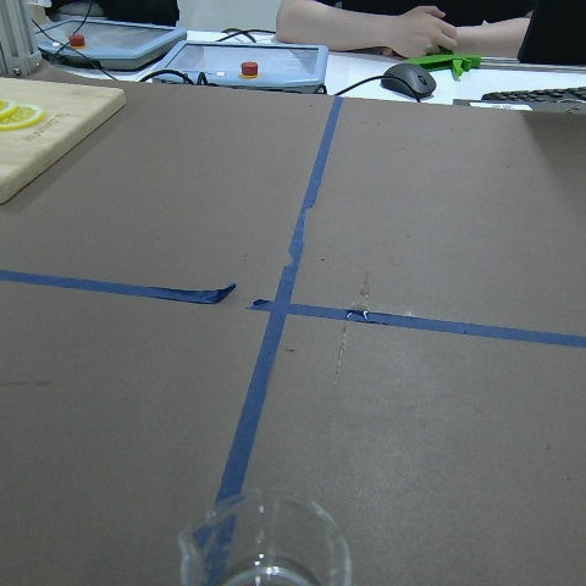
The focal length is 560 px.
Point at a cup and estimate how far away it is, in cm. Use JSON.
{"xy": [260, 537], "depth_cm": 23.4}
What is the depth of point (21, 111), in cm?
54.8
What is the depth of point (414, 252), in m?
0.408
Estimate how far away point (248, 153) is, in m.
0.537
